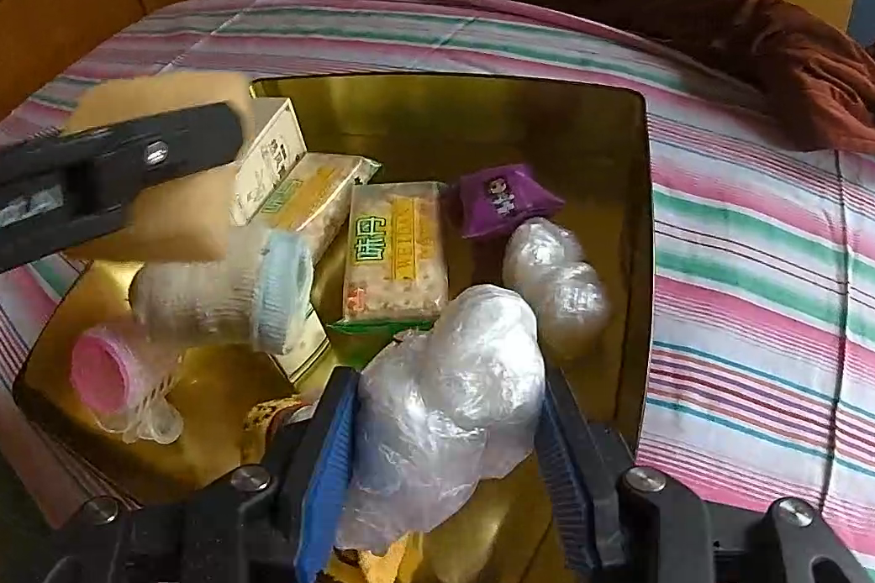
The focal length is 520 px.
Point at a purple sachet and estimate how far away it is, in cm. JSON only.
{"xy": [500, 202], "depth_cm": 26.0}
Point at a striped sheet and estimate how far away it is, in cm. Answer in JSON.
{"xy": [836, 295], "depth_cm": 22.9}
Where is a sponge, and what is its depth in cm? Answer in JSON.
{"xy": [155, 228], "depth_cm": 13.0}
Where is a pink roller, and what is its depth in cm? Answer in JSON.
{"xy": [109, 370], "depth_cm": 17.5}
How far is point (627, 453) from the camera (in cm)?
8.6
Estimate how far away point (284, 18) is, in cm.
56.6
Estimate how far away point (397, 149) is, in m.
0.347
